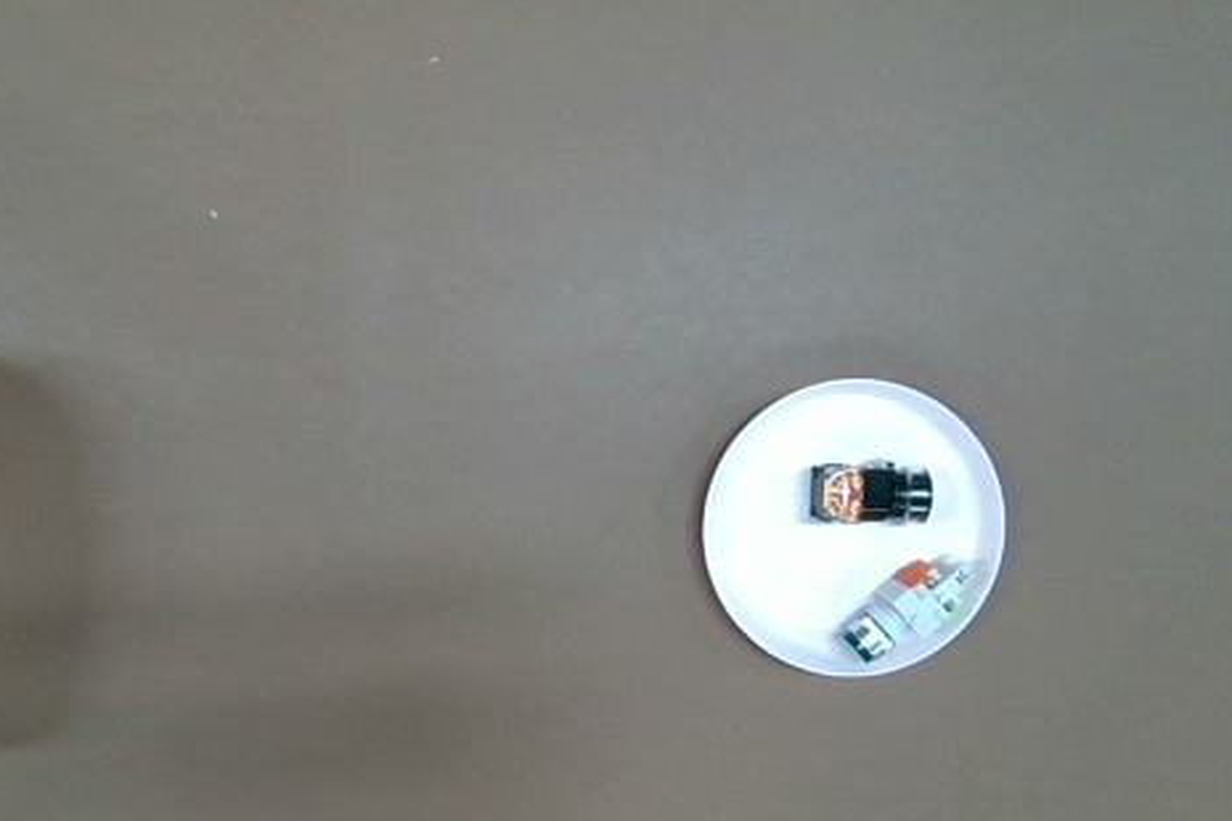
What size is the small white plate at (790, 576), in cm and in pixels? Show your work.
Real span ≈ 18.5 cm
Opposite edges: (748, 634), (960, 422)
Span in pixels = √((960 - 748)² + (634 - 422)²) = 300 px
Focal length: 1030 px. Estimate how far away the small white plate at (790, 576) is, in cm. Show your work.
Distance from the camera = focal length × real span / span in pixels = 1030 × 18.5 / 300 = 63.5 cm
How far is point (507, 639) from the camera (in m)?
0.659
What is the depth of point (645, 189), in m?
0.637
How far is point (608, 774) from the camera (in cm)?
66.4
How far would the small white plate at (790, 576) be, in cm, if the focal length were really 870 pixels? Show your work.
Distance from the camera = focal length × real span / span in pixels = 870 × 18.5 / 300 = 53.6 cm
